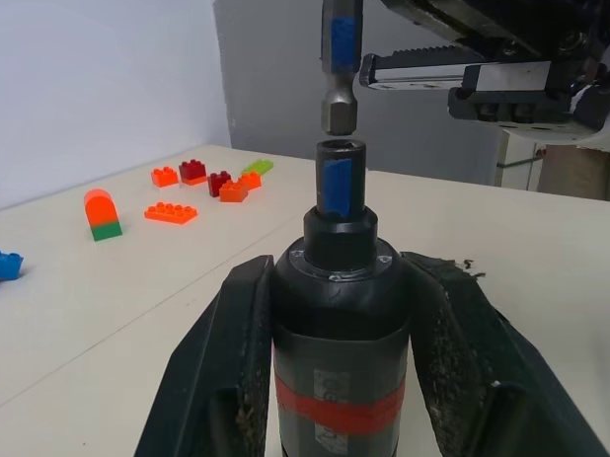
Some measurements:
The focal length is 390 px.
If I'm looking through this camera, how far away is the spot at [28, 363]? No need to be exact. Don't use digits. twenty-seven centimetres
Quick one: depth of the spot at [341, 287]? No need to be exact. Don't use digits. eight centimetres
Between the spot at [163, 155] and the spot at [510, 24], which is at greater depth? the spot at [163, 155]
